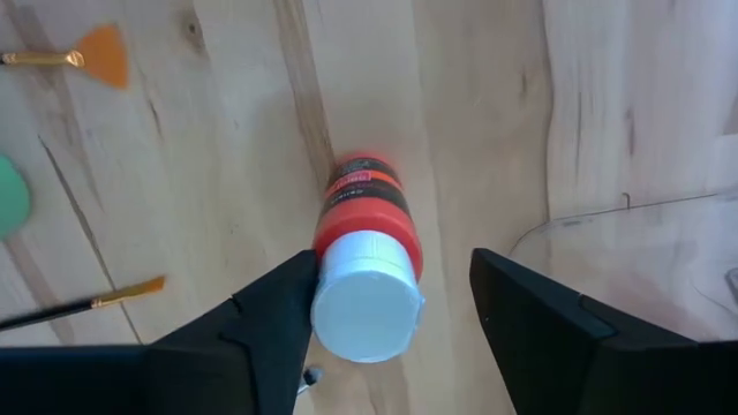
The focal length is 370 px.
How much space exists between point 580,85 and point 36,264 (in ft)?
0.923

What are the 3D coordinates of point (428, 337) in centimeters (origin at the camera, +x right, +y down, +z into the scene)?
(3.4, 7.5, 21.1)

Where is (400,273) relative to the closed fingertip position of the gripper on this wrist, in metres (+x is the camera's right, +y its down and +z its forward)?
(-0.003, -0.002, -0.023)

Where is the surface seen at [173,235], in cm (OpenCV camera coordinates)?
(-9.8, 1.6, 18.8)

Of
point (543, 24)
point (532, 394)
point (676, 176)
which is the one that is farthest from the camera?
point (676, 176)

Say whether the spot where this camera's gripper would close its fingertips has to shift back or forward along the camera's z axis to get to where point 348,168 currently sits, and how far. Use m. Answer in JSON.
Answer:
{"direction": "forward", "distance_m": 0.043}

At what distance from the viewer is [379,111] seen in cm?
16.8

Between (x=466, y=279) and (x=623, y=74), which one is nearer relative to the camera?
(x=623, y=74)

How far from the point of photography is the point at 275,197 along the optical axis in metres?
0.182

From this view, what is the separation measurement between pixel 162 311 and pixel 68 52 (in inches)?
5.22

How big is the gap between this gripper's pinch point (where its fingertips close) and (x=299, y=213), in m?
0.088

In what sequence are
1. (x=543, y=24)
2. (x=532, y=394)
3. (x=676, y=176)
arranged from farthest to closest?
1. (x=676, y=176)
2. (x=543, y=24)
3. (x=532, y=394)

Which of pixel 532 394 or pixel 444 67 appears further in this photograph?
pixel 444 67

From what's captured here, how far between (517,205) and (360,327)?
126 millimetres

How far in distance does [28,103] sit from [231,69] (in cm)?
9.3

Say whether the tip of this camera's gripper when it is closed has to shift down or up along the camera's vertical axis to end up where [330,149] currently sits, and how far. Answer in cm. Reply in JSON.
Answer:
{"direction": "up", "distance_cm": 4.4}

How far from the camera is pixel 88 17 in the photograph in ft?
0.504

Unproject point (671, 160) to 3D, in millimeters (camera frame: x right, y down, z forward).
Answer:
(145, -20, 176)

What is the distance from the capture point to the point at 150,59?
0.159 m

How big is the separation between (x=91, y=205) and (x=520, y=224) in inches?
8.37

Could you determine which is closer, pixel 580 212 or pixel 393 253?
pixel 393 253

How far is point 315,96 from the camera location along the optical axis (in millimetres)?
165

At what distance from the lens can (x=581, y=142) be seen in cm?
17.3

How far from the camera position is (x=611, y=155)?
0.175 m

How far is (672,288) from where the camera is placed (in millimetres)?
201

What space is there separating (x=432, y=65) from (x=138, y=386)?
0.512 ft

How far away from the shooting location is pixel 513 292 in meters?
0.085
